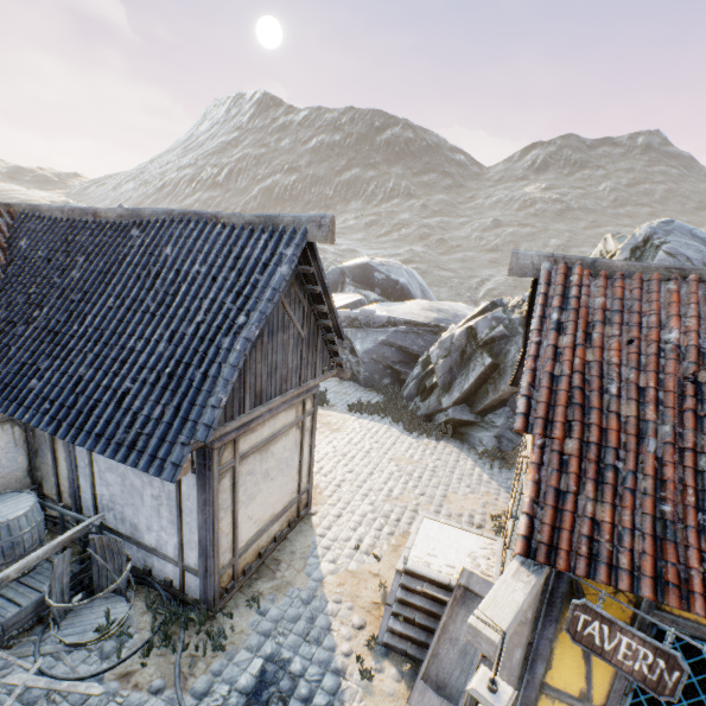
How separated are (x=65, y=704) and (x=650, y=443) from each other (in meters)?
7.46

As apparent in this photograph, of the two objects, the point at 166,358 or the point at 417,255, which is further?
the point at 417,255

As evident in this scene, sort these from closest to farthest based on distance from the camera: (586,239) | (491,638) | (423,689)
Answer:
(491,638), (423,689), (586,239)

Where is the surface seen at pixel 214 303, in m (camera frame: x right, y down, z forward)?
(-1.99, -0.71, 5.50)

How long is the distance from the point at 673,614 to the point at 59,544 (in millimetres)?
7836

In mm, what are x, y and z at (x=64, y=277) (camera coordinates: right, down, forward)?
(-5057, -1326, 6784)

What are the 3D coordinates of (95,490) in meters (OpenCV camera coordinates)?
(-4.43, 2.38, 6.57)

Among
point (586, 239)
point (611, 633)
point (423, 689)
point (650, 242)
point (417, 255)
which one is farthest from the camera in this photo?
point (586, 239)

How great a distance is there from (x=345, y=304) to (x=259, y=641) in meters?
18.4

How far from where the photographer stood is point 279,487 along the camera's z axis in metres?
7.16

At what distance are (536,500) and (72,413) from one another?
19.1ft

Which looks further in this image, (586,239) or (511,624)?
(586,239)

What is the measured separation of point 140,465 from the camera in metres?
4.45

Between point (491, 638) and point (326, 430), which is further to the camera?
point (326, 430)

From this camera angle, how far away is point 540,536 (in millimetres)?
3642

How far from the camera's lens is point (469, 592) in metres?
5.74

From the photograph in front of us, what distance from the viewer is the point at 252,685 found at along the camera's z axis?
4.98m

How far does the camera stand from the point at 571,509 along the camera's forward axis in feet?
12.1

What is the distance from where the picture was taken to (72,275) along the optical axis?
6726 mm

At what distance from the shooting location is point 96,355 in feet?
18.4

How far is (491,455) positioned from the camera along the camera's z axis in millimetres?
11635

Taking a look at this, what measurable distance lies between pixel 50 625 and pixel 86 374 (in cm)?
375

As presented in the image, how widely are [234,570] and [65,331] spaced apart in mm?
4678
